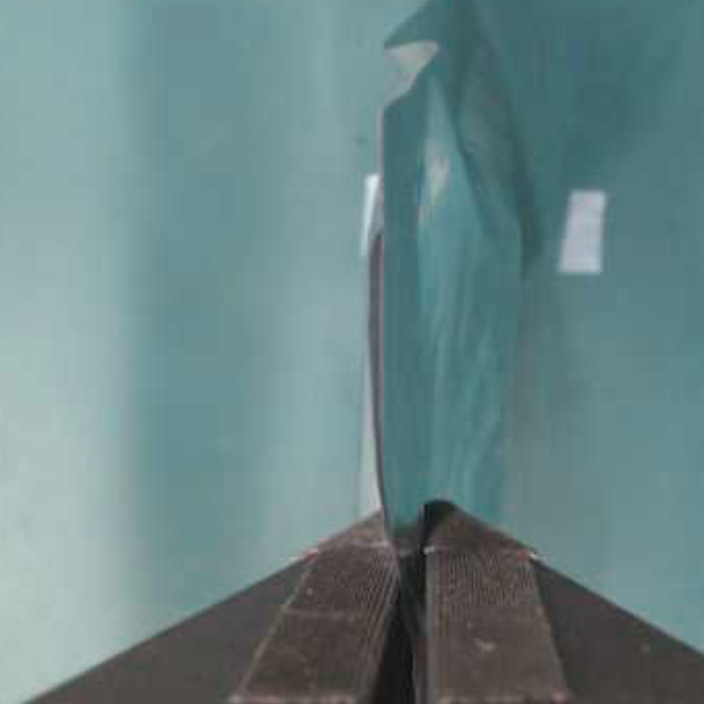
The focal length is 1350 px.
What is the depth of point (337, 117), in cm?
28.3
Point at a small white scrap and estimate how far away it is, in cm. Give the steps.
Location: (582, 237)
Edge pixels: (579, 272), (585, 189)
Size in pixels = √((585 − 579)² + (272 − 189)²) = 83 px
Actual size ≈ 1.8 cm
Distance from the camera = focal length × actual size ÷ size in pixels = 1350 × 1.8 ÷ 83 = 29.3 cm
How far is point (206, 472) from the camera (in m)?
0.314
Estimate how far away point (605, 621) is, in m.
0.107
